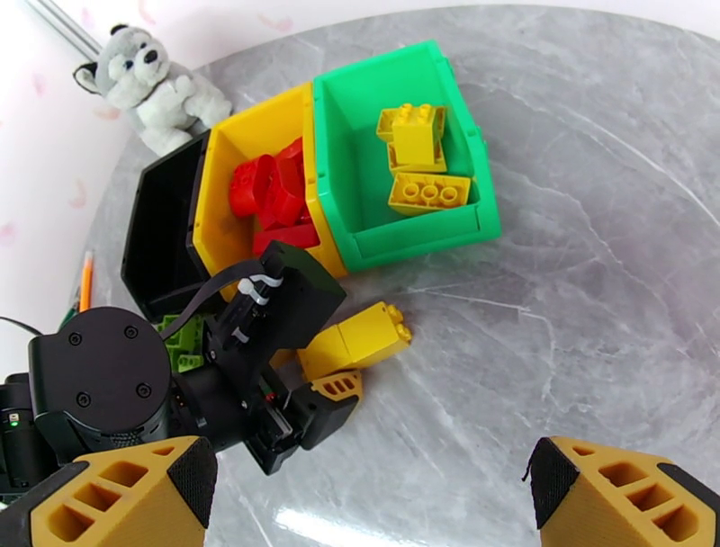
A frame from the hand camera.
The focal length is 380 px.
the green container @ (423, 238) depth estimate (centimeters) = 27.4
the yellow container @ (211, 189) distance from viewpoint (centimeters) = 32.4
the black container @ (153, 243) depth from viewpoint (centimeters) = 38.3
